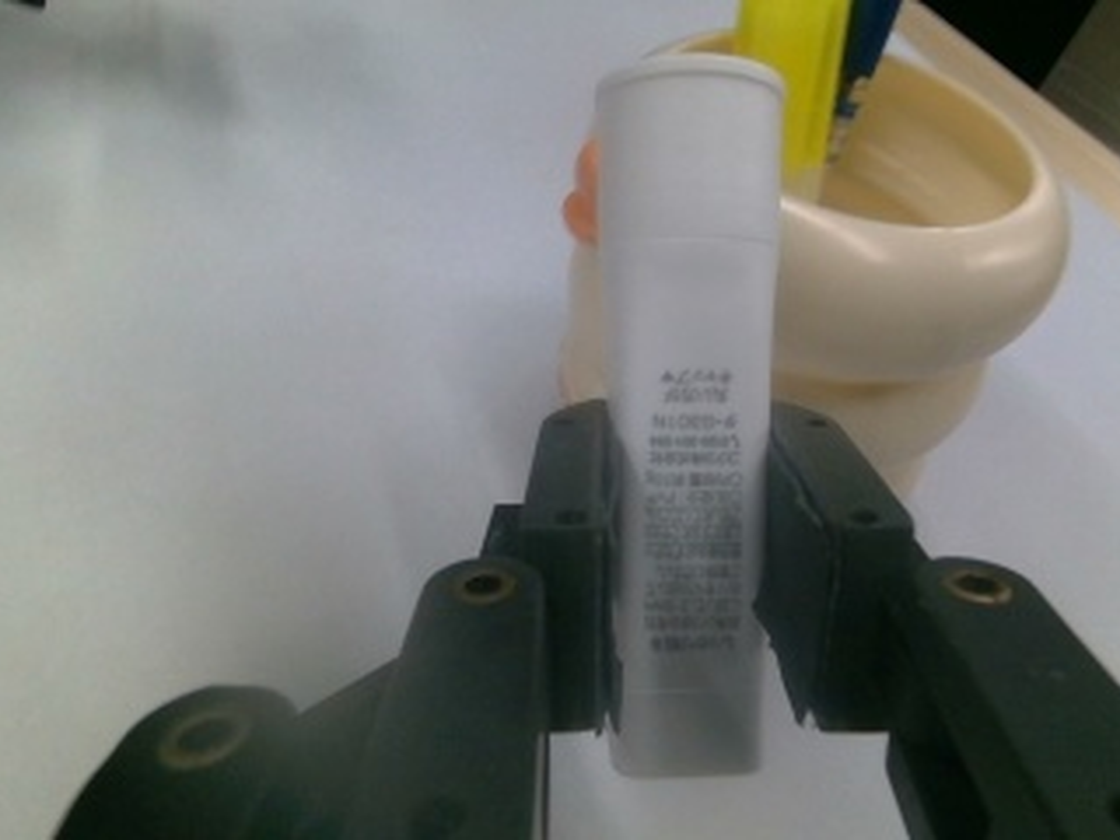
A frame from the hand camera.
**Question:** Now determine: the white tube @ (691, 404) or the cream cup @ (925, 264), which is farther from the camera?
1) the cream cup
2) the white tube
**Answer:** 1)

**Question:** Tell me how wide the white tube @ (691, 404) is.
1) 32 mm
2) 17 mm
**Answer:** 2)

**Question:** In three-dimensional space, how far apart are the white tube @ (691, 404) and the cream cup @ (925, 264)?
1) 133 mm
2) 23 mm
3) 42 mm
4) 75 mm
**Answer:** 4)

**Question:** Whats the length of the white tube @ (691, 404)
1) 77 mm
2) 38 mm
**Answer:** 1)

